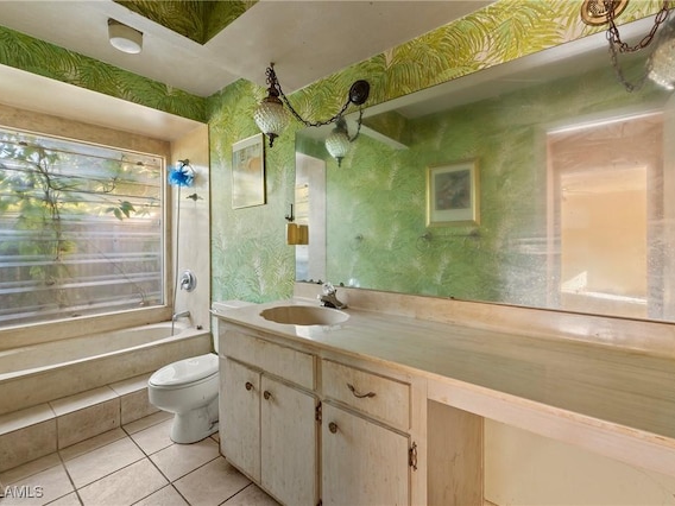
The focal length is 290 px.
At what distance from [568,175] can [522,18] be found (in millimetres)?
638

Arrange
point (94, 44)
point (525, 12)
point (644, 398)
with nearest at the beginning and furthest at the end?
point (644, 398), point (525, 12), point (94, 44)

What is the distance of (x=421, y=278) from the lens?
142 cm

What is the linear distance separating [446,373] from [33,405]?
2.55 metres

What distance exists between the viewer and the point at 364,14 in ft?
3.98

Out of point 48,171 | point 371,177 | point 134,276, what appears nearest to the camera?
point 371,177

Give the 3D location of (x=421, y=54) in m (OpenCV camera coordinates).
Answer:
(0.40, -0.94, 1.38)

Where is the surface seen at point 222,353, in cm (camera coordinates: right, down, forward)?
(-60, 52, 154)

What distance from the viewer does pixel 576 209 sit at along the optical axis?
102 centimetres

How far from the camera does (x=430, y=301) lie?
1.37 metres

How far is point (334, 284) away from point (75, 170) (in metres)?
2.63

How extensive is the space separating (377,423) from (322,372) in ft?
0.84

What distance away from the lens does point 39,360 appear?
7.63 ft

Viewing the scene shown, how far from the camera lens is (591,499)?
3.35ft

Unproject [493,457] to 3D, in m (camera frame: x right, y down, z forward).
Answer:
(0.66, 0.86, 1.22)

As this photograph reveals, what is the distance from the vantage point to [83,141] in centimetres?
262

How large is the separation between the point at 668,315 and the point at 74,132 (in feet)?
12.7

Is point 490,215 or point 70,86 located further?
point 70,86

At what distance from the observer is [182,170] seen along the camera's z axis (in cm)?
279

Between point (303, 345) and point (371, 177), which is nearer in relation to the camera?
point (303, 345)

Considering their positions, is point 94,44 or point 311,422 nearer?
point 311,422

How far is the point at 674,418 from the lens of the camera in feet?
1.96

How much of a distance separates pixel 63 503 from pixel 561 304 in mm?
2371
